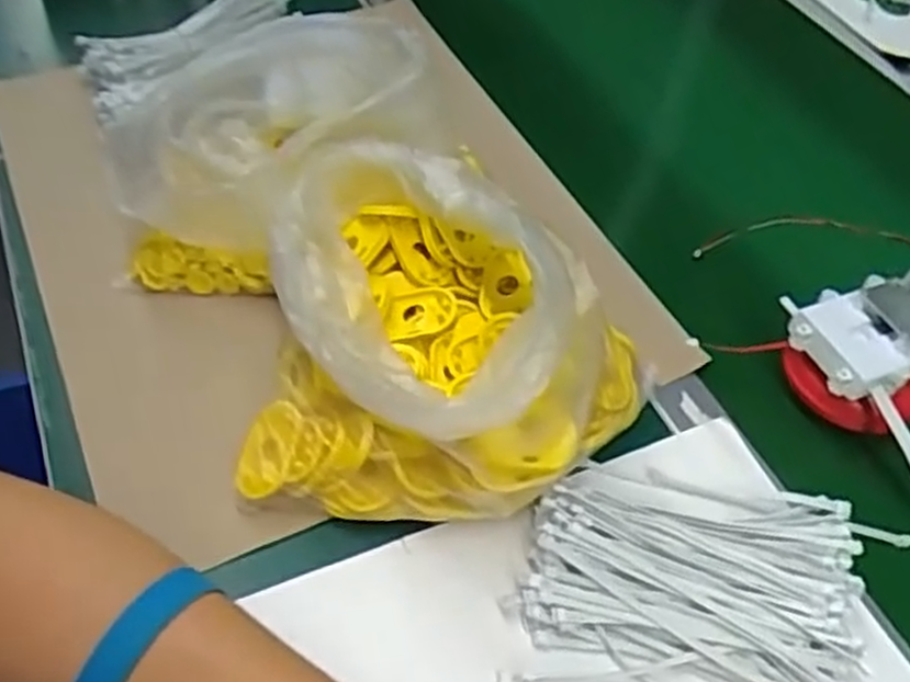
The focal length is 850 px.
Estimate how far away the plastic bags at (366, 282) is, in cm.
51.5
